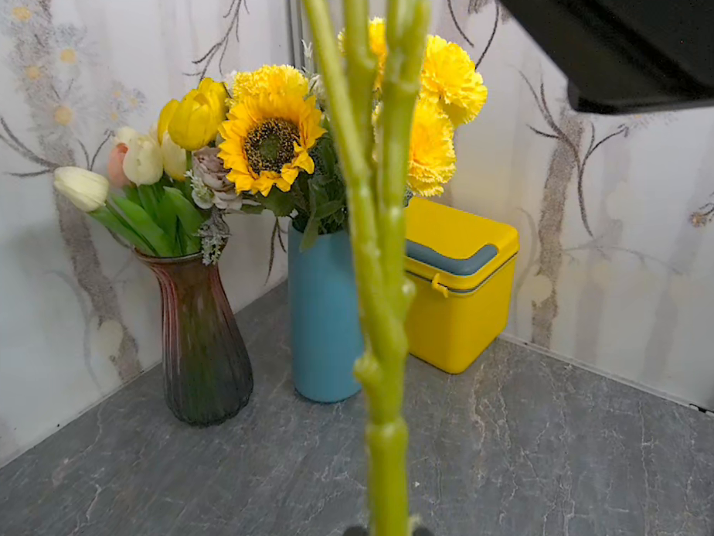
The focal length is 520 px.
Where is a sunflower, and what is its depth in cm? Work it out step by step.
Location: (271, 133)
Opposite edges: (264, 89), (279, 188)
Span in the image = √((279 - 264)² + (188 - 89)²) = 100 px
Real span ≈ 8.2 cm
Depth = focal length · real span / span in the image = 520 · 8.2 / 100 = 42.6 cm
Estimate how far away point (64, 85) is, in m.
0.573
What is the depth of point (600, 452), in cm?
57.9
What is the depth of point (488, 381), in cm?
67.5
